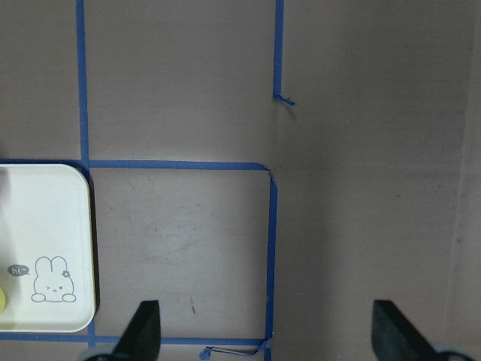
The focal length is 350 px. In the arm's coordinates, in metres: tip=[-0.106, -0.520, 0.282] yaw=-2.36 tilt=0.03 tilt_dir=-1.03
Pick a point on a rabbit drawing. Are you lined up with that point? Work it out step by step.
Rabbit drawing: pixel (50, 280)
Where the gripper would land: (252, 208)
Error right in the image ~ -0.268 m
Error up in the image ~ -0.091 m
Image right, in the arm's axes = (cos(yaw), sin(yaw)) = (cos(-2.36), sin(-2.36)) = (-0.710, -0.704)
Image up, in the arm's axes = (-sin(yaw), cos(yaw)) = (0.704, -0.710)
Move = error right * image right + error up * image up = -0.268 * (-0.710, -0.704) + (-0.091) * (0.704, -0.710) = (0.126, 0.253) m
Goal = tip + move = (-0.106, -0.520) + (0.126, 0.253) = (0.020, -0.267) m
Length of the move = sqrt(0.126**2 + 0.253**2) = 0.283 m
Lined up (within 0.02 m)? 0.283 >= 0.02, so no
